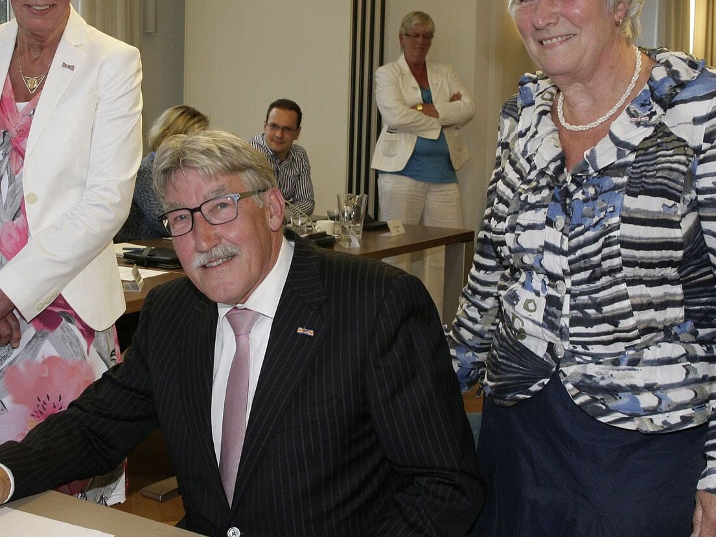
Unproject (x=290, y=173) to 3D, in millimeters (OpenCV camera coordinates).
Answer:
(-376, -530, 5718)

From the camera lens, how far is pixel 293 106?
18.5 feet

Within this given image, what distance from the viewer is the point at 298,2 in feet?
22.8

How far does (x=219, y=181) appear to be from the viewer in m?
1.70

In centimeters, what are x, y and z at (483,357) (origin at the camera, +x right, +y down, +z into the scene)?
(23, 16, 193)

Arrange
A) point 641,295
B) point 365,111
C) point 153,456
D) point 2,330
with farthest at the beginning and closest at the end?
1. point 365,111
2. point 153,456
3. point 2,330
4. point 641,295

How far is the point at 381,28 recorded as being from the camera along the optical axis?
7.18 m

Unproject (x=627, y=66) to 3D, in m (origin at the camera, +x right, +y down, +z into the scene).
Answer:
(0.44, -0.33, 1.72)

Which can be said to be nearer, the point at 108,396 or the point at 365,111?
the point at 108,396

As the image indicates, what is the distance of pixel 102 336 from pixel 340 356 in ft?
2.65

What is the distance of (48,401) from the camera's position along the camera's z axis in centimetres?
217

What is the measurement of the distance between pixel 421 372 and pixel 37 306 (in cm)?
86

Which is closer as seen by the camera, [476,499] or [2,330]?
[476,499]

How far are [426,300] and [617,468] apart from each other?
0.40 metres

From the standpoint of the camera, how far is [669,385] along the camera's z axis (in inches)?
63.3

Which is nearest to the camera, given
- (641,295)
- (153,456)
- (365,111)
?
(641,295)

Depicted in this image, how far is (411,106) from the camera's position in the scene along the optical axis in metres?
6.46

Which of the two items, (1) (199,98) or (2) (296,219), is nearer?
(2) (296,219)

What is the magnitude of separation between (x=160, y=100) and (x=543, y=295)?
20.4 ft

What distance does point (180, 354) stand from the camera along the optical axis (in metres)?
1.79

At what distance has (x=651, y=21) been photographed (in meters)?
10.4

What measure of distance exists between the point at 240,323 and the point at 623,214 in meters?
0.65

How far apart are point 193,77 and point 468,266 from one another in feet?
8.01
